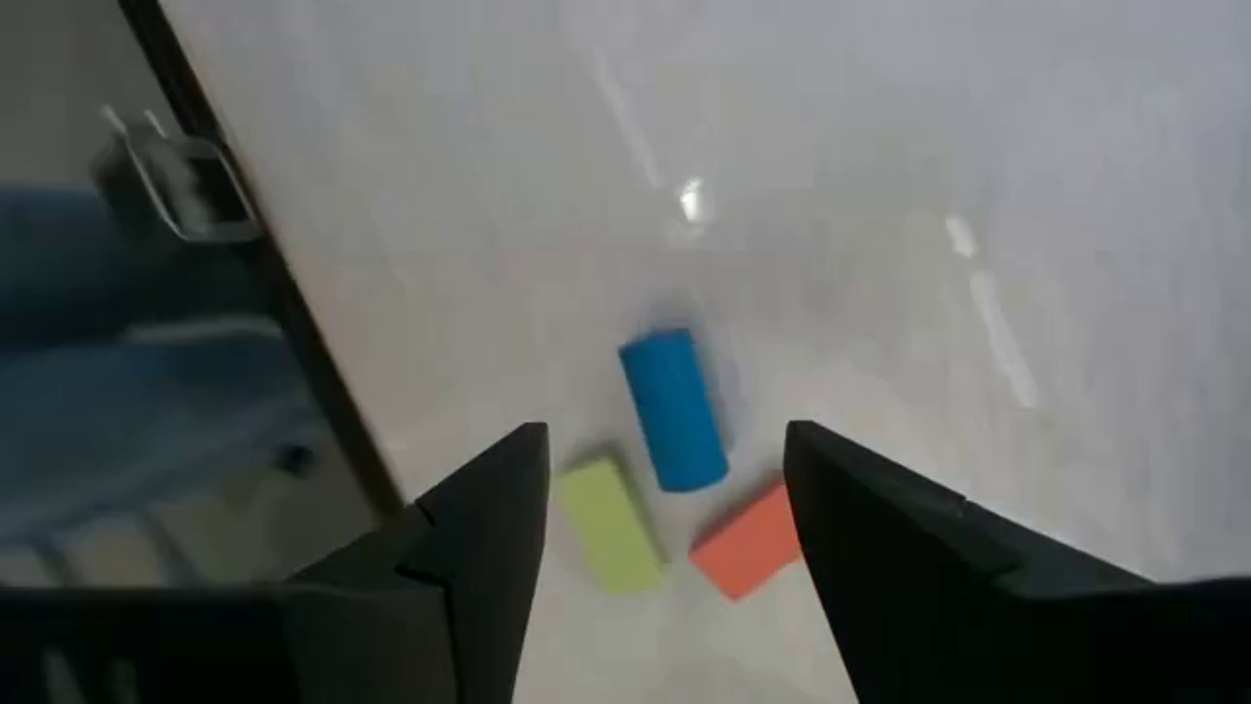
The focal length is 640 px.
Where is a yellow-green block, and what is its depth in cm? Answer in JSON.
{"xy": [610, 527], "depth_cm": 28.4}
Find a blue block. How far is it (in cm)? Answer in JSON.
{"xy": [675, 409], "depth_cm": 25.3}
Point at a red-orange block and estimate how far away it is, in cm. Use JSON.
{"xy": [747, 542], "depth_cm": 27.8}
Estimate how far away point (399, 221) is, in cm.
29.3
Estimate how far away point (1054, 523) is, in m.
0.251
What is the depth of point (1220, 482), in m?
0.234
